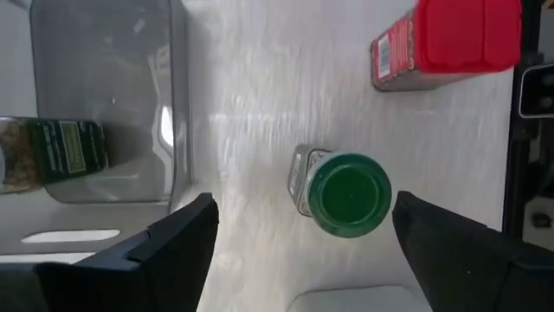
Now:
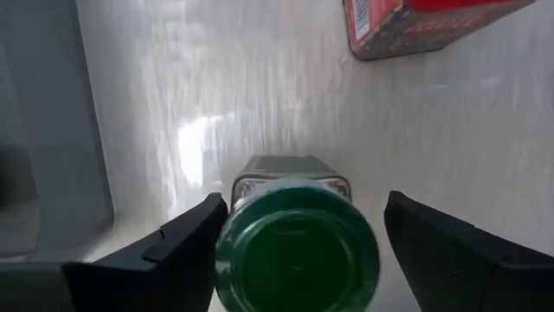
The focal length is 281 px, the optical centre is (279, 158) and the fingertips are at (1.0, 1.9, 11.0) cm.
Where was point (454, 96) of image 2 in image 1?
[438, 121]
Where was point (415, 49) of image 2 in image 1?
[416, 88]
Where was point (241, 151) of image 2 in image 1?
[289, 141]
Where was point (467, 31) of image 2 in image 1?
[449, 82]
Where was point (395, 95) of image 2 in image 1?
[399, 116]
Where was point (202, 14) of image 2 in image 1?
[272, 47]
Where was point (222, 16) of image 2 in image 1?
[285, 47]
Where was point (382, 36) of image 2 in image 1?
[397, 79]
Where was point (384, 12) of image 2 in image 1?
[401, 67]
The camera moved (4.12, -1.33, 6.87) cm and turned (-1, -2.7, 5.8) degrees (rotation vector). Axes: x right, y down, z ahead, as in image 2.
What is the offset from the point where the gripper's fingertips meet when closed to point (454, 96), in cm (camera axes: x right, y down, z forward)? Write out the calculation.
Match in image 1: (438, 121)
Lens distortion: small
Without the rotation = (438, 121) rotated by (1, 2.7, -5.8) degrees = (451, 98)
Disparity in x = 451 - 454 = -3 px, too small to triangulate
Estimated depth ~ 17.3 cm
Right of the camera ~ 10.9 cm
Down from the camera ~ -3.9 cm
From the fingertips = (right, down, depth) - fingertips = (10.9, -3.9, 17.3) - (1.0, 1.9, 11.0) = (9.9, -5.8, 6.3) cm
Between the fingers? no
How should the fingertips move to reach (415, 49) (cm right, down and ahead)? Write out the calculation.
Match in image 1: (416, 88)
Lens distortion: small
Without the rotation = (416, 88) rotated by (1, 2.7, -5.8) degrees = (425, 66)
Disparity in y = 66 - 49 = 17 px
Pixels from centre = 66 - 158 = -92 px
Depth = (focal length * move down - pixels from centre * move ahead) / disparity = (281 * (-1.33) - (-92) * 6.87) / 17 = (-373.73 - (-632.04)) / 17 = 258.31 / 17 = 15.2 cm
Right of the camera = (x - centre x) * depth / focal length = (415 - 279) * 15.2 / 281 = 7.4 cm
Down from the camera = (y - centre y) * depth / focal length = (49 - 158) * 15.2 / 281 = -5.9 cm
From the fingertips = (right, down, depth) - fingertips = (7.4, -5.9, 15.2) - (1.0, 1.9, 11.0) = (6.4, -7.8, 4.2) cm
Between the fingers? no
